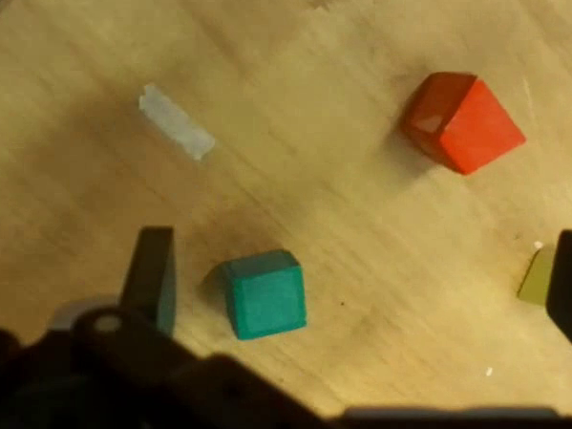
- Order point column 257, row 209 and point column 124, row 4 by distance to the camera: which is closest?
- point column 124, row 4
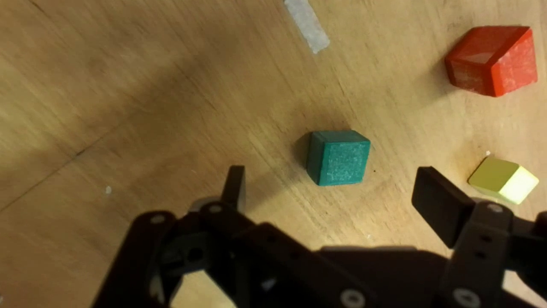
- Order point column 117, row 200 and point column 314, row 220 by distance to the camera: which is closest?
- point column 117, row 200
